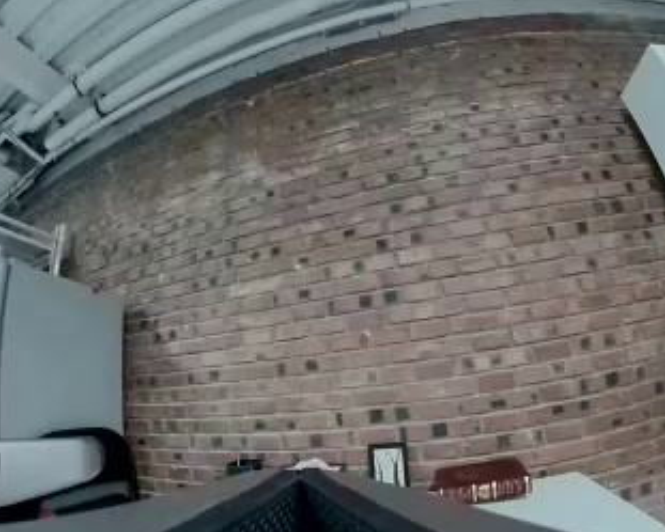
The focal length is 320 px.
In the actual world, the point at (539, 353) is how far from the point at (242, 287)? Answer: Around 97.2 cm, point to point.
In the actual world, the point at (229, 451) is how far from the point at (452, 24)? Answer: Around 197.3 cm, point to point.
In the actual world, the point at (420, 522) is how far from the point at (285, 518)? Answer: Around 4.4 cm, point to point.
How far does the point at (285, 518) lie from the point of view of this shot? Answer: Approximately 8.1 cm.
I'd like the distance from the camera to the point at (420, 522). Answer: Looks like 6.3 cm.
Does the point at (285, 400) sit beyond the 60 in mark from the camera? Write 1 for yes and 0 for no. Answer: 0
